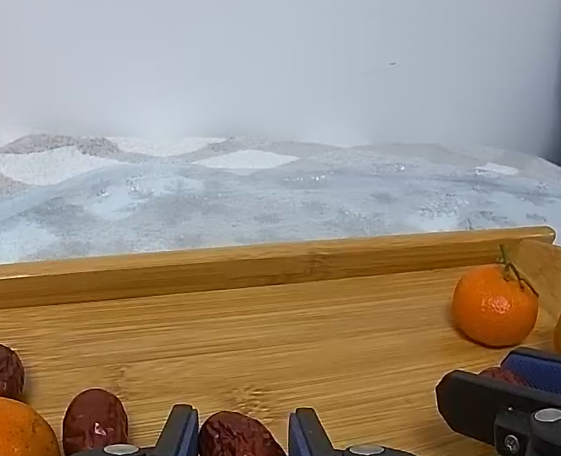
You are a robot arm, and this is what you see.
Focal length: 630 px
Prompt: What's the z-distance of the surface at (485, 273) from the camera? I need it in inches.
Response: 11 inches.

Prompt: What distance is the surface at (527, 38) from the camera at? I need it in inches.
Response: 27 inches.

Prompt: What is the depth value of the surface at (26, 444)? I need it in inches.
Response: 6 inches.

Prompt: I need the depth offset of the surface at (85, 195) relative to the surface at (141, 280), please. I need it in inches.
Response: 5 inches.

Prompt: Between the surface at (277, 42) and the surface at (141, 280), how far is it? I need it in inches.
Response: 15 inches.

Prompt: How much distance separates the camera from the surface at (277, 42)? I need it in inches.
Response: 23 inches.

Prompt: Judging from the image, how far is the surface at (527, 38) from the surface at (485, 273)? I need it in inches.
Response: 20 inches.

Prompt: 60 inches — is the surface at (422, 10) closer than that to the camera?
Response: Yes.

